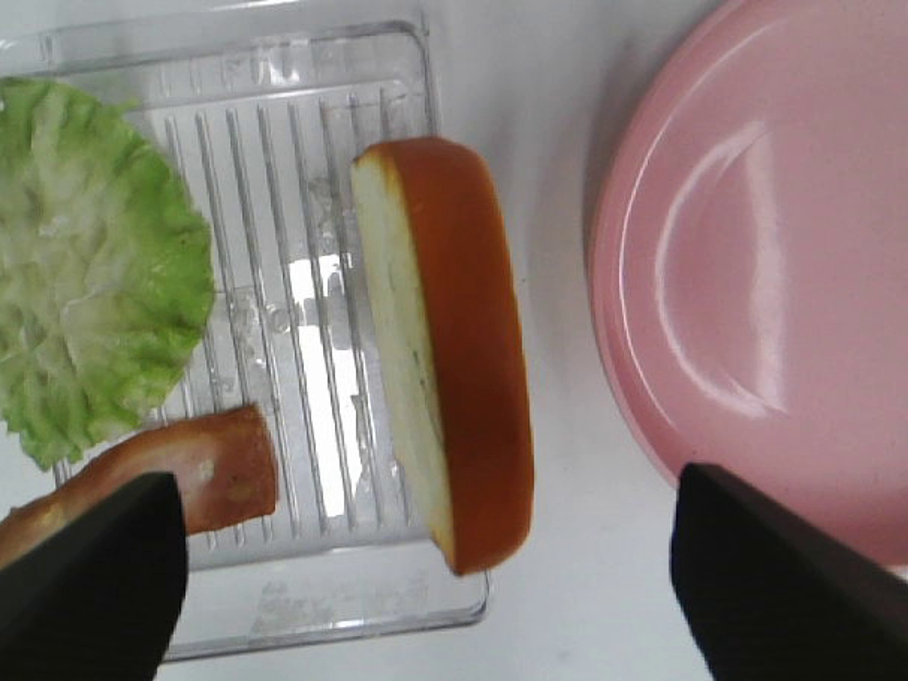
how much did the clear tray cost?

can't tell from a photo

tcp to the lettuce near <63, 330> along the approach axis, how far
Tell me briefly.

About 12.0 cm.

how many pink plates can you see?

just one

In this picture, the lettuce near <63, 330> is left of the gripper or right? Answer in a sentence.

For the lettuce near <63, 330>, it's left.

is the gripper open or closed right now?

it's open

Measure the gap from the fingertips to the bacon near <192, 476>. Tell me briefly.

Around 18.4 cm to the bacon near <192, 476>.

